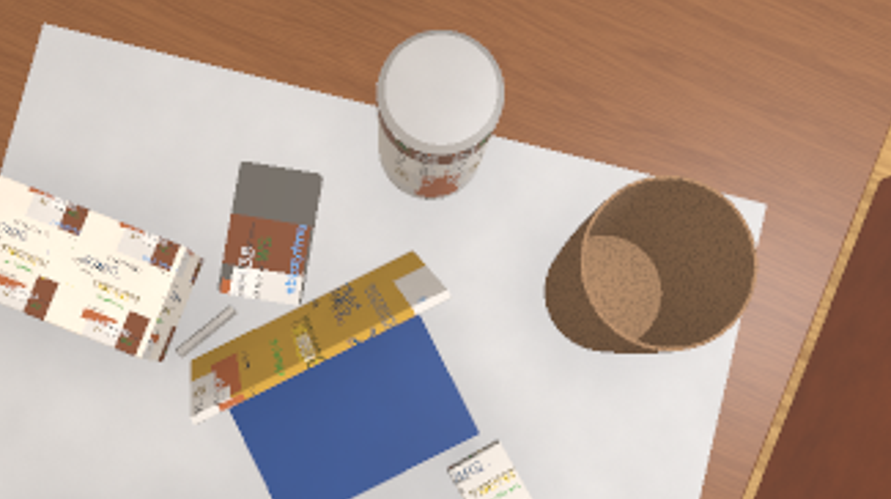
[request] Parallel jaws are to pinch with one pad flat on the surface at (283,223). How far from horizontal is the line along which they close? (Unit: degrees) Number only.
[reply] 90
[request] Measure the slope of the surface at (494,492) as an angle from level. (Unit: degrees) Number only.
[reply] 0
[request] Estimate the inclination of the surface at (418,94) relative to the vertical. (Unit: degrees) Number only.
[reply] 90
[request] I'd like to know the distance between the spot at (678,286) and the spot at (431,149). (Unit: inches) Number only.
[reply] 7.4
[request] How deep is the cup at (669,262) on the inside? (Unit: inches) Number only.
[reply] 5.3
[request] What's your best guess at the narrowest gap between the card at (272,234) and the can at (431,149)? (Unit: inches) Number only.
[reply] 1.5
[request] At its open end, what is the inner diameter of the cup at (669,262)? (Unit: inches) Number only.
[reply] 3.3
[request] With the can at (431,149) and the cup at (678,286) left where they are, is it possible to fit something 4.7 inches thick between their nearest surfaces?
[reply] no
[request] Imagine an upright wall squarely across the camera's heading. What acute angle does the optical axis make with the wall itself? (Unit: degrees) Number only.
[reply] 9
